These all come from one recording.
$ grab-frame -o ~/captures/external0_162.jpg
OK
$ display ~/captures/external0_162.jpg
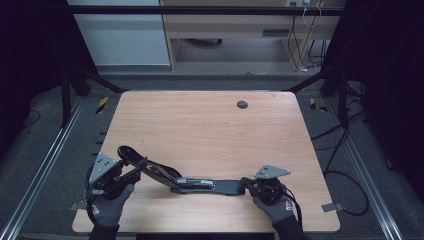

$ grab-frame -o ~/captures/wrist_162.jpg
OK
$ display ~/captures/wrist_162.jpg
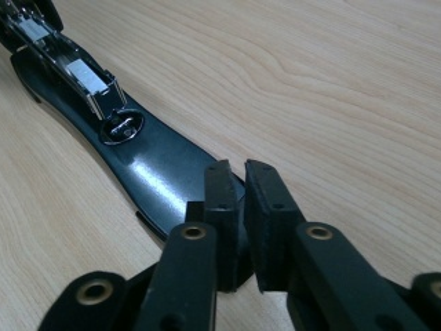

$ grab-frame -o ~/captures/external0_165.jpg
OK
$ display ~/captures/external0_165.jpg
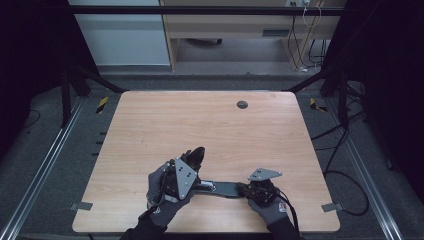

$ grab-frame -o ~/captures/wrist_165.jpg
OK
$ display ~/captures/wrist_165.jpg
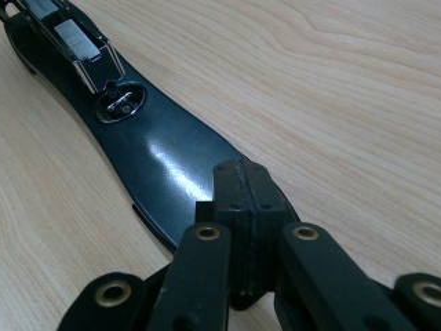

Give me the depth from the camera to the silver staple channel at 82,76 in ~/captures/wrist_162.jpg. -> 16.1 cm
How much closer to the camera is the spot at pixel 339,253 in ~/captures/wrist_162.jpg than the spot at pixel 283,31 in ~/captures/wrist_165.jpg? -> 12.4 cm
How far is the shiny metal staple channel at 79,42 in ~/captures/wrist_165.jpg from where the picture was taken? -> 14.6 cm
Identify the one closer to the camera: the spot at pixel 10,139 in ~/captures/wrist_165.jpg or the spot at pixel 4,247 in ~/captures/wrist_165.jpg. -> the spot at pixel 4,247 in ~/captures/wrist_165.jpg
